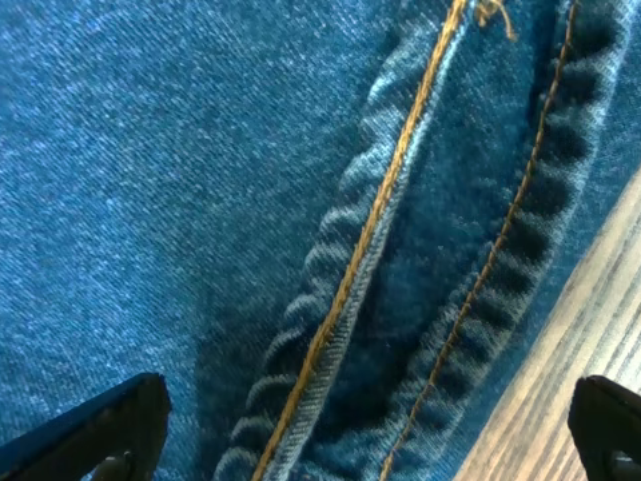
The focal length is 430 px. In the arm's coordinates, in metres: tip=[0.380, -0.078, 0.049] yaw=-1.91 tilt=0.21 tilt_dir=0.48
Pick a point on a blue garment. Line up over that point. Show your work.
Blue garment: pixel (172, 128)
Going straight down, the gripper lands at: (374, 373)
Offset right in the picture ≈ -0.047 m
Offset up in the picture ≈ 0.056 m
Picture right, in the arm's axes = (cos(yaw), sin(yaw)) = (cos(-1.91), sin(-1.91)) = (-0.333, -0.943)
Picture up, in the arm's axes = (-sin(yaw), cos(yaw)) = (0.943, -0.333)
Move = offset right × picture right + offset up × picture up = -0.047 × (-0.333, -0.943) + 0.056 × (0.943, -0.333) = (0.068, 0.026) m
New position = tip + move = (0.380, -0.078) + (0.068, 0.026) = (0.448, -0.052) m
Length of the move = √(0.068² + 0.026²) = 0.073 m
Lined up before moving (within 0.02 m)? 0.073 ≥ 0.02, so no
